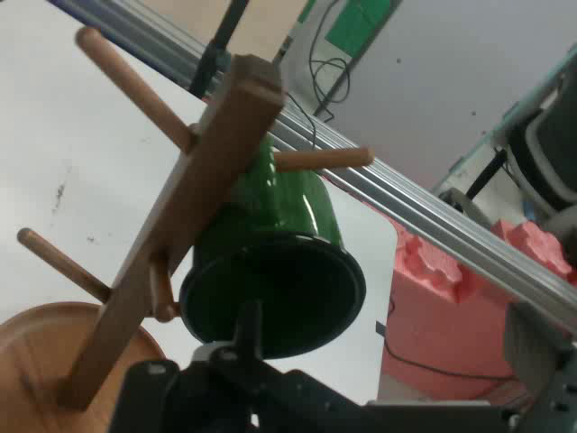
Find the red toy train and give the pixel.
no red toy train in this image
Determine the distance from pixel 494,331 to pixel 456,362. I need it in cm. Number only.
15.3
Locate a green mug with one point.
279,271
